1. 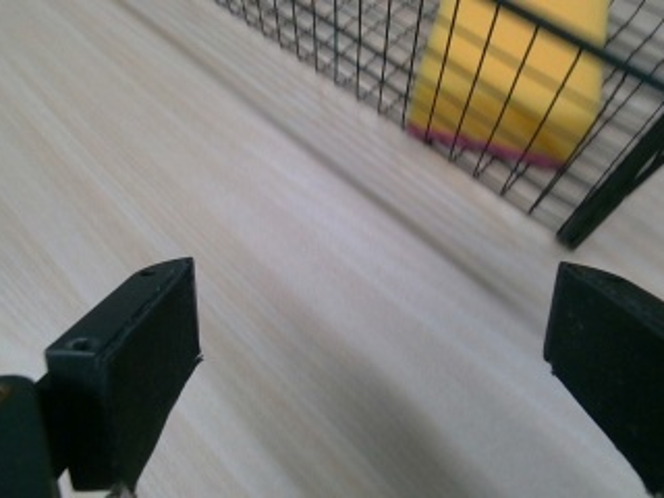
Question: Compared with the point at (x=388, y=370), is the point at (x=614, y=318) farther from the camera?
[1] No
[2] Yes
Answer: 1

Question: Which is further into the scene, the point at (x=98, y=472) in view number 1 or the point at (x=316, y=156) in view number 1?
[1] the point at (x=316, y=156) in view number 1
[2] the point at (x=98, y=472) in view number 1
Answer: 1

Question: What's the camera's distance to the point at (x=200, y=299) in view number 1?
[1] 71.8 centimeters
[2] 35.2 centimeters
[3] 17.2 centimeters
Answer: 3

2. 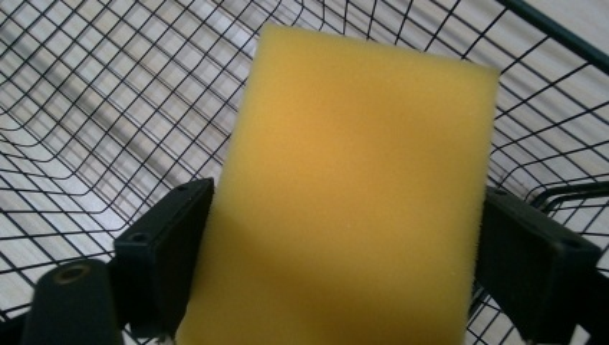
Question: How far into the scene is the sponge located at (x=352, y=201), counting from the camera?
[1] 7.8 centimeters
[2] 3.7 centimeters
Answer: 1

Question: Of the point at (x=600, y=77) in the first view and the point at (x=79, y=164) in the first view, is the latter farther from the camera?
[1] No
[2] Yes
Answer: 2

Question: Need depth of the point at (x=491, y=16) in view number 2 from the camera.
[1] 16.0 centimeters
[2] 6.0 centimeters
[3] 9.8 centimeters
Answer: 1

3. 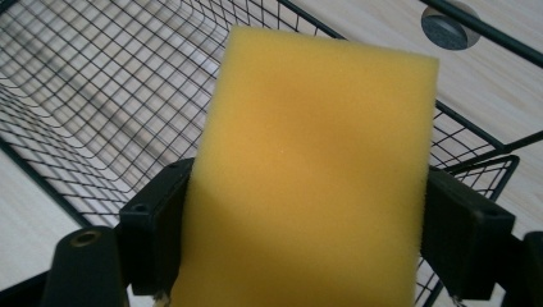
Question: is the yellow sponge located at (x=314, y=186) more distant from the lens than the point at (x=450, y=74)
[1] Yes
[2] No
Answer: 2

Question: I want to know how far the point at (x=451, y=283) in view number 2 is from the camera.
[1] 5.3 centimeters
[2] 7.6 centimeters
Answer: 2

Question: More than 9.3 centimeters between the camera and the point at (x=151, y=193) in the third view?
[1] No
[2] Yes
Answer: 1

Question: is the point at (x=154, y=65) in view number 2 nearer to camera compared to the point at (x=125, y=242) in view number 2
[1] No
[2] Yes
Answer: 1

